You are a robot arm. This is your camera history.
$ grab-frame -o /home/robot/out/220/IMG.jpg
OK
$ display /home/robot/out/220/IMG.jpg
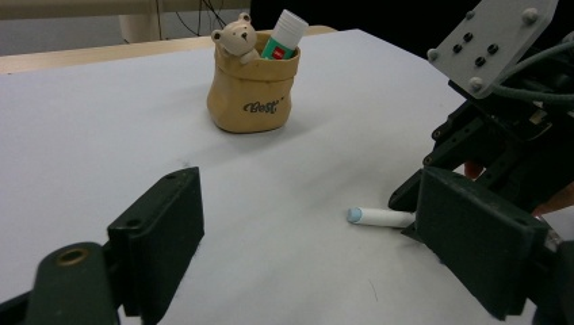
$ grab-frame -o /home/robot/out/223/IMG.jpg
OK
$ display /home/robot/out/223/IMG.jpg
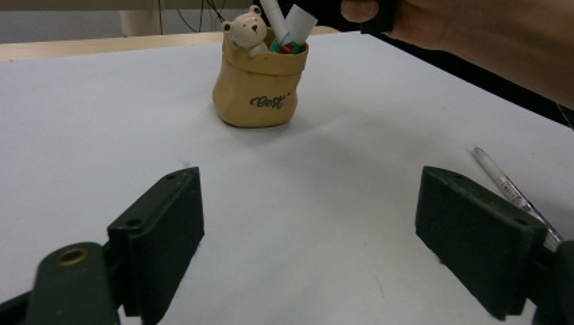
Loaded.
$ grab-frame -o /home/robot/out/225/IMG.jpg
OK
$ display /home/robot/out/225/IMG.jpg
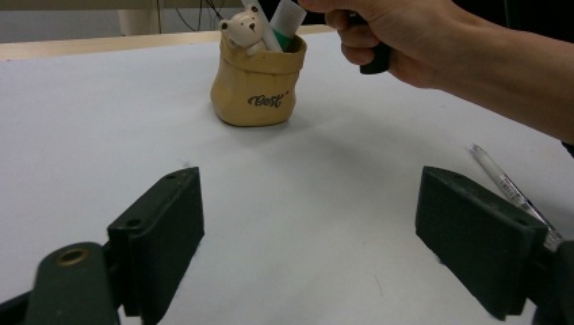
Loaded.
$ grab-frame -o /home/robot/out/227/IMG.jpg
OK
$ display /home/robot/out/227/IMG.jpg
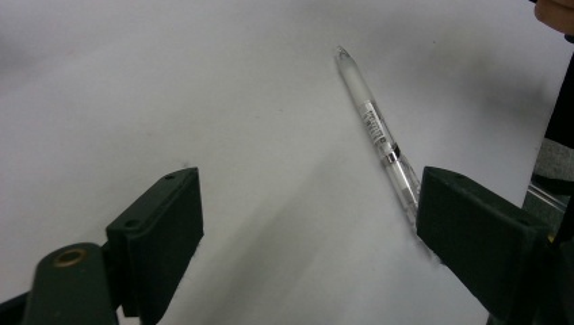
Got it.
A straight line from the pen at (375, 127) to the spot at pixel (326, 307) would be 10.3 centimeters long.
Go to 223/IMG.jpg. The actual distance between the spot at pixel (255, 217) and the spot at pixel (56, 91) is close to 22.9 centimeters.
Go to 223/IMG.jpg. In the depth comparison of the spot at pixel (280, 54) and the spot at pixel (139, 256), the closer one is the spot at pixel (139, 256).
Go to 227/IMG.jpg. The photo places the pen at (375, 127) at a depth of 17.5 centimeters.
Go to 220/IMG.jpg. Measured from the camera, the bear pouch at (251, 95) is 25.8 centimeters away.
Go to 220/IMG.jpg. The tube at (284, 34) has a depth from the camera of 25.6 centimeters.
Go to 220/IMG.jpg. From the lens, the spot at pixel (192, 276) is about 17.3 centimeters away.
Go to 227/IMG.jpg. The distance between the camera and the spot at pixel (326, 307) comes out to 12.7 centimeters.
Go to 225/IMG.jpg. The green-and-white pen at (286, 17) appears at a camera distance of 23.8 centimeters.
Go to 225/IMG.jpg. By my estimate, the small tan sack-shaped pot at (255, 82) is 25.1 centimeters from the camera.
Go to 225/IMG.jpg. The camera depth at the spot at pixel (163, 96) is 30.0 centimeters.
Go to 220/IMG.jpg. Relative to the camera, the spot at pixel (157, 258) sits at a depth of 6.8 centimeters.
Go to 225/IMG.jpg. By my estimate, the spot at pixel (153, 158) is 23.1 centimeters from the camera.
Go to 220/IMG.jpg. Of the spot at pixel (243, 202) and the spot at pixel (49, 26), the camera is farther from the spot at pixel (49, 26).
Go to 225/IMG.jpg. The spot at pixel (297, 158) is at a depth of 26.6 centimeters.
